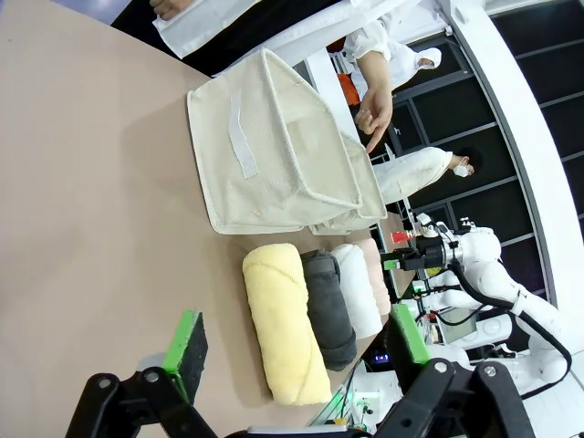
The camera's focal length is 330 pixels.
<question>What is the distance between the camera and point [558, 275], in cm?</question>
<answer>327.2cm.</answer>
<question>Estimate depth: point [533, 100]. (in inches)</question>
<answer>126.8in.</answer>
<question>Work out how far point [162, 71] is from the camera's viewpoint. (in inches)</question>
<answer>16.1in.</answer>
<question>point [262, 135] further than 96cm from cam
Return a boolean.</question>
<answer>False</answer>
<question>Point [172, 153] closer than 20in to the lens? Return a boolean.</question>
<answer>True</answer>
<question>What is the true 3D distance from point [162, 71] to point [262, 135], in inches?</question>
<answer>7.3in.</answer>
